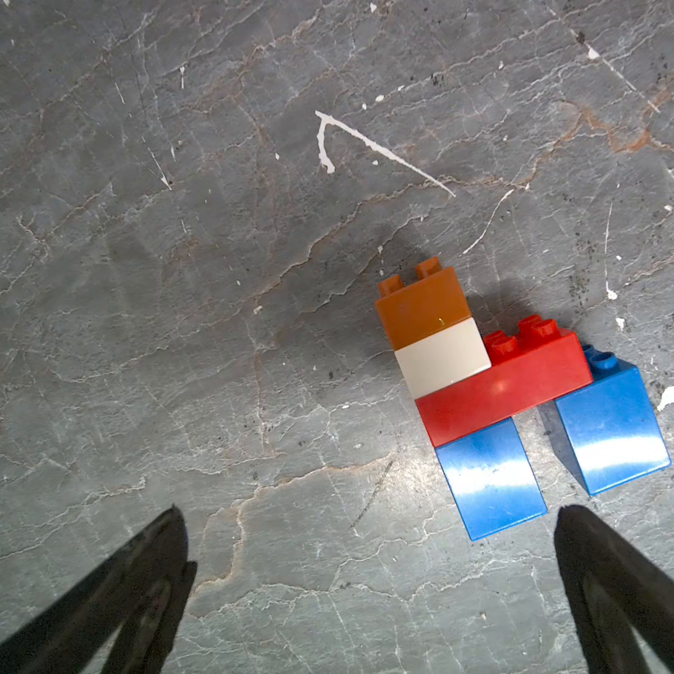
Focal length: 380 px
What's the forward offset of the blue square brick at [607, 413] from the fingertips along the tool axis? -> 4.7 cm
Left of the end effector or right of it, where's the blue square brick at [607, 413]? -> right
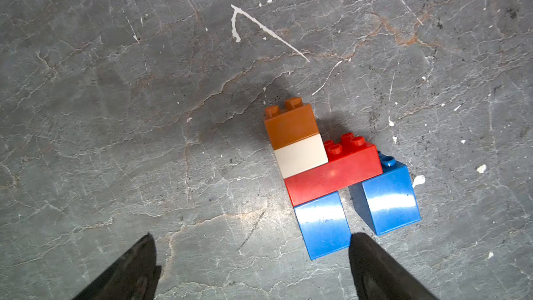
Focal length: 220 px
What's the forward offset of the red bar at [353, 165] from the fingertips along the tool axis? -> 5.5 cm
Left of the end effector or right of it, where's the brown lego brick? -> right
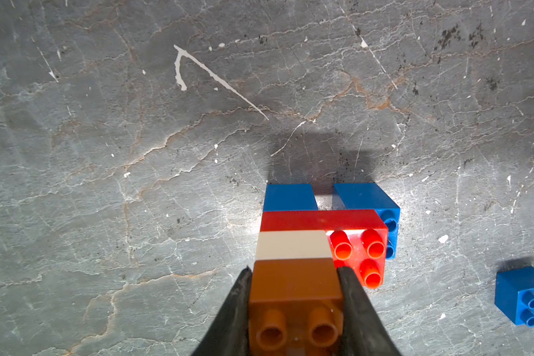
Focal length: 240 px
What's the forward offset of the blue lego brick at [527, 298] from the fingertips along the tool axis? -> 5.1 cm
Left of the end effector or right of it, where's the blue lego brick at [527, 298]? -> right
